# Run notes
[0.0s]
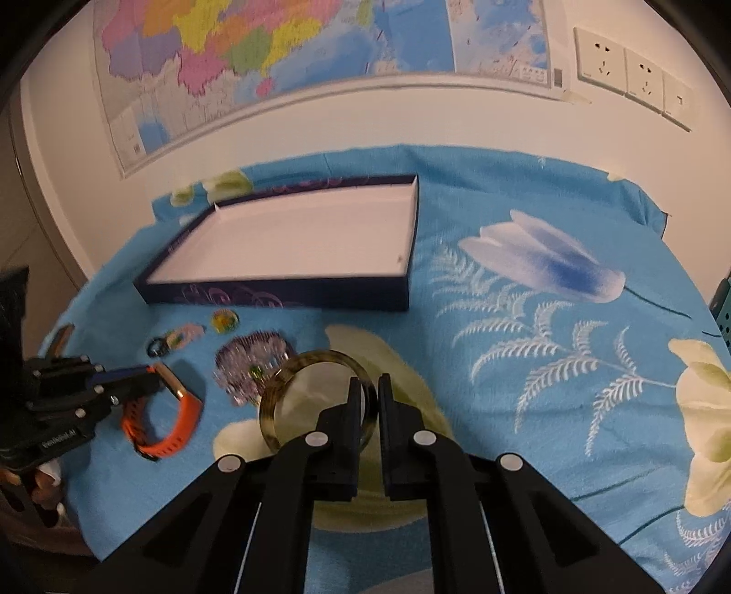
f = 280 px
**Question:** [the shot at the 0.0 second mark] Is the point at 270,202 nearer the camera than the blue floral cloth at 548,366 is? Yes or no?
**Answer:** no

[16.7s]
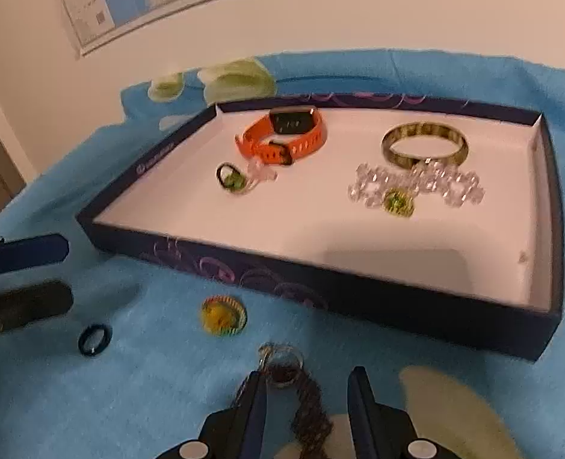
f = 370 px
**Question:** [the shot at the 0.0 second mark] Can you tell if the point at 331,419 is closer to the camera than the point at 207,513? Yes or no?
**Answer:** no

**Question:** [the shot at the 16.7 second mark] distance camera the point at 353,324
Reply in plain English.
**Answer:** It's 15.4 cm away.

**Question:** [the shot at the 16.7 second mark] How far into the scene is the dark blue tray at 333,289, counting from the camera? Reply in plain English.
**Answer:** I'd say 14.8 cm.

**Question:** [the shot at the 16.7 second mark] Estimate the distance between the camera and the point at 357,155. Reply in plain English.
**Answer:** It's 26.1 cm away.

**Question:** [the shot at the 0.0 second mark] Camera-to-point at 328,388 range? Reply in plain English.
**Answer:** Maybe 13.5 cm.

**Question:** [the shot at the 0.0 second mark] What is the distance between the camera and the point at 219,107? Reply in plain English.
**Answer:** The camera is 33.0 cm from the point at 219,107.

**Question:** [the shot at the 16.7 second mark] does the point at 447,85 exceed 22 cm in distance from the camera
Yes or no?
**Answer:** yes

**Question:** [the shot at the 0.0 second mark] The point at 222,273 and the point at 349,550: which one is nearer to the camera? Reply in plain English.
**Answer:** It looks like the point at 349,550 is nearer.

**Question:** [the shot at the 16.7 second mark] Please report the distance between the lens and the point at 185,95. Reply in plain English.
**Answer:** Around 49.9 cm.

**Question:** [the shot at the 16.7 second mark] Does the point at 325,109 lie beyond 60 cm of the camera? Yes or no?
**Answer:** no

